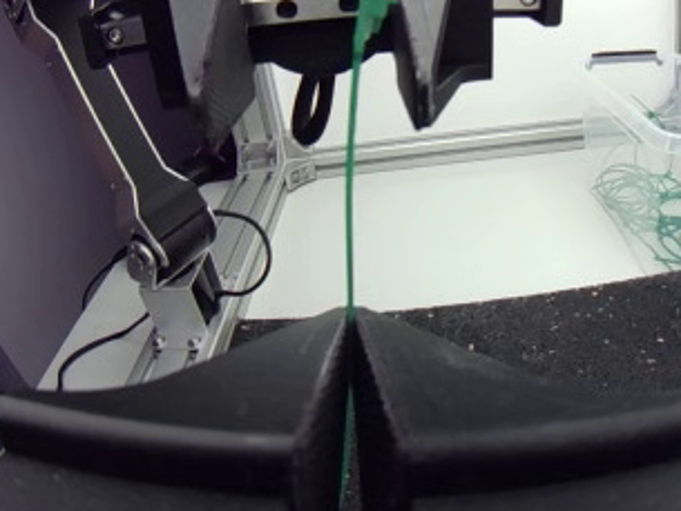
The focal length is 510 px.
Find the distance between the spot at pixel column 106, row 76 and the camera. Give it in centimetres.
Around 39.6 cm.

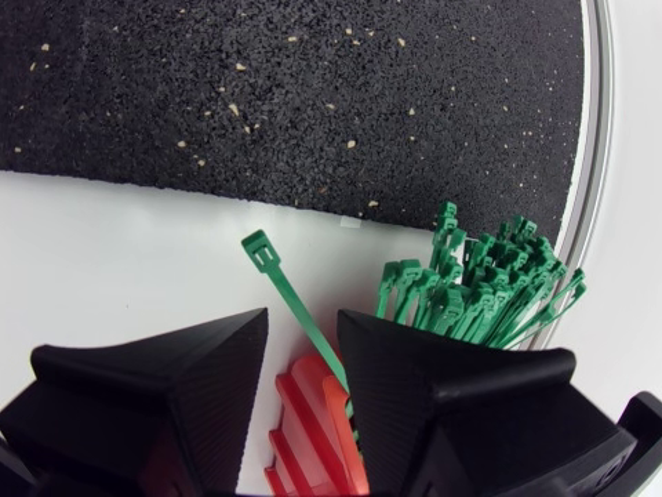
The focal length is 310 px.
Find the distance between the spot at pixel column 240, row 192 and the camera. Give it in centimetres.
Around 14.5 cm.

